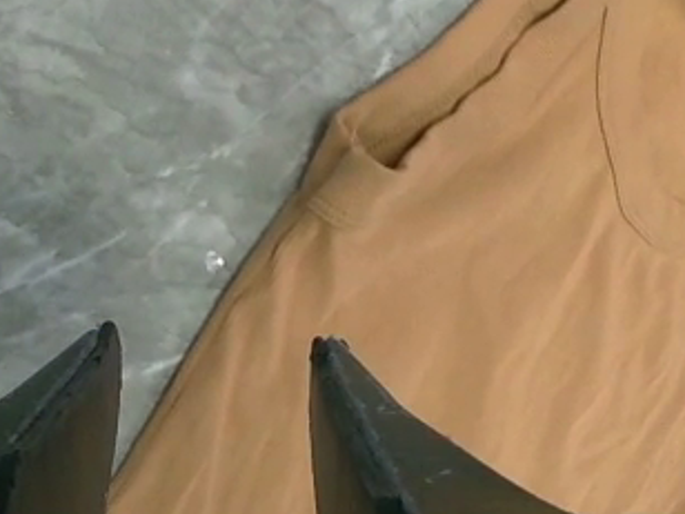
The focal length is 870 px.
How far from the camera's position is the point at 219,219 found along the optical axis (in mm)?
280

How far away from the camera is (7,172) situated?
0.236 meters

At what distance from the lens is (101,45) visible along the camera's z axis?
24.2 centimetres

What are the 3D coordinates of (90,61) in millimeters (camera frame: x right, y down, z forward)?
(-72, -56, 241)

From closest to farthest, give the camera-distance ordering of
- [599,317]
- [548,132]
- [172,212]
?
[172,212]
[548,132]
[599,317]

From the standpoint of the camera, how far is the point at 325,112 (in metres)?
0.293

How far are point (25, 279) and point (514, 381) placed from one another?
22.4 centimetres

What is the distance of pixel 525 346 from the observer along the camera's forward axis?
387 millimetres

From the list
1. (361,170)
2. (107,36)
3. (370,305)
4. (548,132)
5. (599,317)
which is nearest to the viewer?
(107,36)

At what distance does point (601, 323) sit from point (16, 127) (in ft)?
0.928

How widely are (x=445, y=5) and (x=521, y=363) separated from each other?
0.531ft

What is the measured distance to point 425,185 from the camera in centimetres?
32.7

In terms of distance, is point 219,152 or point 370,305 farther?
point 370,305

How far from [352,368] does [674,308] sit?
1.169 feet

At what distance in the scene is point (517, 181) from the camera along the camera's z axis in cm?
35.5

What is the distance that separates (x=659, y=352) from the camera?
0.448m

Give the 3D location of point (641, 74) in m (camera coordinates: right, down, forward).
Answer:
(0.125, -0.077, 0.379)

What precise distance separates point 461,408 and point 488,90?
13.3 centimetres

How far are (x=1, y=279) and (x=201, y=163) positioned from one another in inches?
2.78

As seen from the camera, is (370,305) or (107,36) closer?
(107,36)

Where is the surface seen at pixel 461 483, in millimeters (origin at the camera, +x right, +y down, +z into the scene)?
(11, 22, 87)

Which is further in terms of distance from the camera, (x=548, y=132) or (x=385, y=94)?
(x=548, y=132)

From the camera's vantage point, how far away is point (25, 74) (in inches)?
9.11
